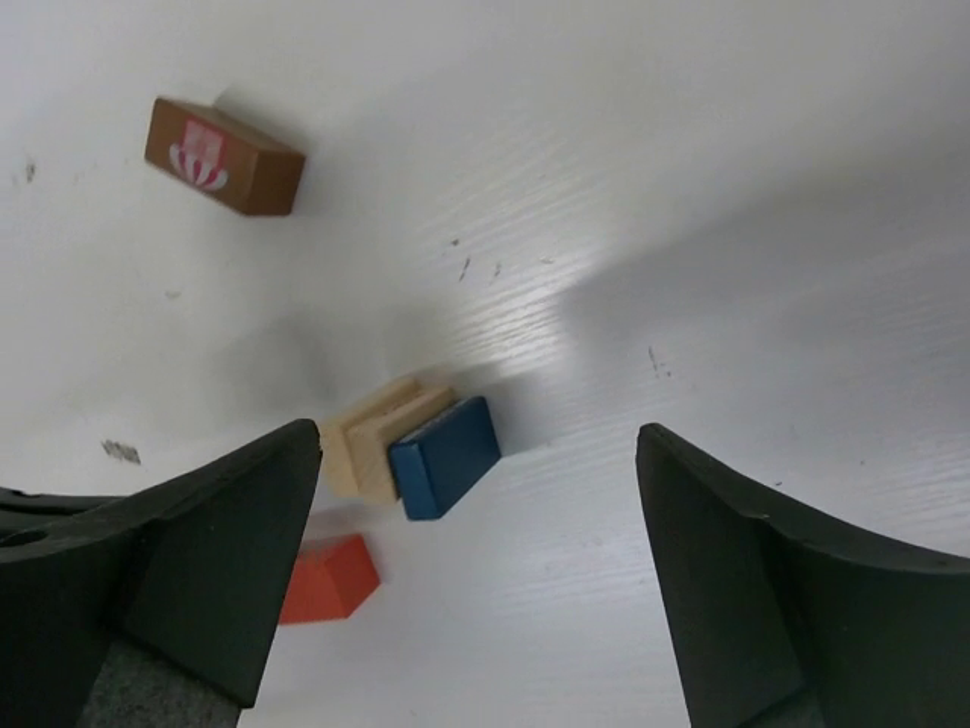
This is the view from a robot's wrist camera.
### After exchanging the two side halves of this picture, would the right half contain the small orange-red wooden block located at <326, 580>?
Yes

### Using clock directions with 12 straight ahead, is the small orange-red wooden block located at <326, 580> nearer 3 o'clock or 9 o'clock for someone behind the camera facing the same way?
9 o'clock

### Which way would a fan aimed from the small blue wooden block located at <443, 460> at the small brown wooden block located at <225, 156> push the air, right or left as seen by the camera?
Left

### If this photo were placed immediately to the right of another photo, would the small brown wooden block located at <225, 156> be closer to the join than to this photo's outer edge?
Yes

### Sweeping a ruler's edge bottom-to-top across the picture, which object does it meet first, the small orange-red wooden block located at <326, 580> or the small blue wooden block located at <443, 460>?
The small orange-red wooden block

